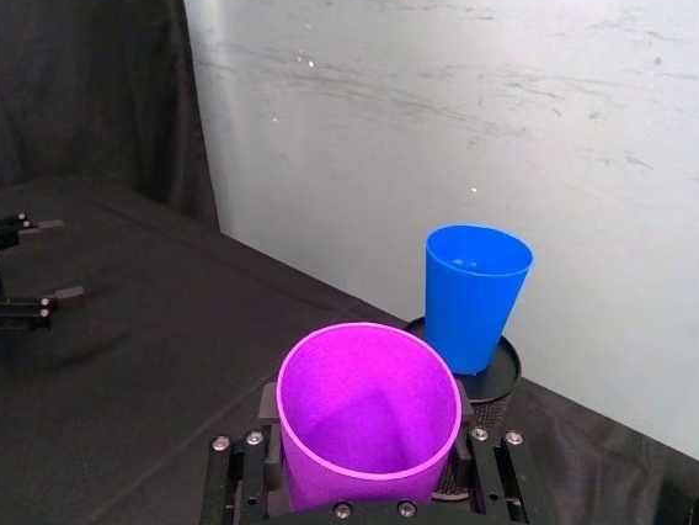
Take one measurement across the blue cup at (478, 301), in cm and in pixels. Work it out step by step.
Physical size ~ 5.3 cm
Edges: (426, 280), (509, 315)
Size in the image = sqrt((509 - 426)**2 + (315 - 280)**2) = 90 px
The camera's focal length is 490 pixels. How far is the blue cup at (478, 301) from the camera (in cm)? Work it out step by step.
Depth = focal length * physical size / size in the image = 490 * 5.3 / 90 = 28.9 cm
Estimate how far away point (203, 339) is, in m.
0.473
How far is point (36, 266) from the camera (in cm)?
57.1
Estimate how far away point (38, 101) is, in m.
0.746
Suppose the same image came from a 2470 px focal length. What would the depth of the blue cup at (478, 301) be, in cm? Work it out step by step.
Depth = focal length * physical size / size in the image = 2470 * 5.3 / 90 = 145.5 cm
